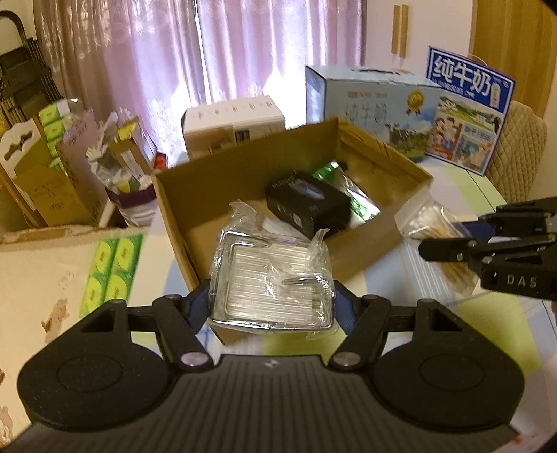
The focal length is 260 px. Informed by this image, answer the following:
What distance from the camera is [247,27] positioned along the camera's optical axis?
101.4 centimetres

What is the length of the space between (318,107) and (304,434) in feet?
1.593

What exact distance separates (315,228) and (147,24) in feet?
4.266

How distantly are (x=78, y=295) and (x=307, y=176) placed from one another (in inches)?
29.90

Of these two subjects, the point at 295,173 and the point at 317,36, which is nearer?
the point at 295,173

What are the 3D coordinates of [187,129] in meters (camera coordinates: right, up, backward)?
(-0.144, 0.160, -0.403)

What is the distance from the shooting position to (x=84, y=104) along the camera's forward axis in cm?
112.3

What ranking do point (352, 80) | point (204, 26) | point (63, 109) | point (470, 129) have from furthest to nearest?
1. point (204, 26)
2. point (63, 109)
3. point (470, 129)
4. point (352, 80)

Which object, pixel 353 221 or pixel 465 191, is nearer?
pixel 353 221

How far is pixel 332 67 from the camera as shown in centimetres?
43.7

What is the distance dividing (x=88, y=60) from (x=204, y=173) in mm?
1375

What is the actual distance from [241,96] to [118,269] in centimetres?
108.6

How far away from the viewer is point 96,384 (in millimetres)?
43

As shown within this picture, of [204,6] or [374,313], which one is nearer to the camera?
[374,313]

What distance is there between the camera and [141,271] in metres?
0.373

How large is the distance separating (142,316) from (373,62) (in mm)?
1339

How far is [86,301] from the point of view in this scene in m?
0.517

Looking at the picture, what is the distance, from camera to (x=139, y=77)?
1084 mm

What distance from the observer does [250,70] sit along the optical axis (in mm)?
1191

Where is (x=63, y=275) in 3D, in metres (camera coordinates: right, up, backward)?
(-0.733, -0.177, -0.682)

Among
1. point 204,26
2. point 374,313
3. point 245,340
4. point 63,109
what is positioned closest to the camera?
point 374,313

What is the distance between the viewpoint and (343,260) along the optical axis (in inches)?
11.32

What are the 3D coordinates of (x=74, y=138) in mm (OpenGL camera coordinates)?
(-769, 332, -750)
